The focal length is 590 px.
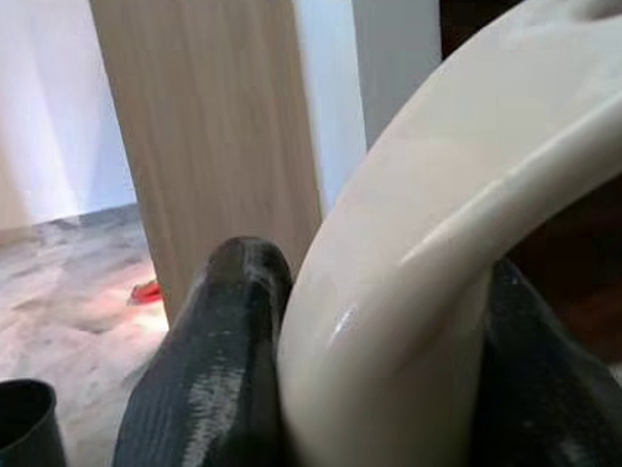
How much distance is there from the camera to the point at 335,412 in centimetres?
5.7

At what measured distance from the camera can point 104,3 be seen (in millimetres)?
1245

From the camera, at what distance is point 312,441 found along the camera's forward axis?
5.8 cm

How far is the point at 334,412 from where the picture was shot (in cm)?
5.7

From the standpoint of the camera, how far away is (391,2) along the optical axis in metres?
0.967

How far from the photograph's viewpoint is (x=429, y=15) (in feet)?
3.223

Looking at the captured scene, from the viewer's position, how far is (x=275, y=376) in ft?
0.206

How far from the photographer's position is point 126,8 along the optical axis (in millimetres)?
1256
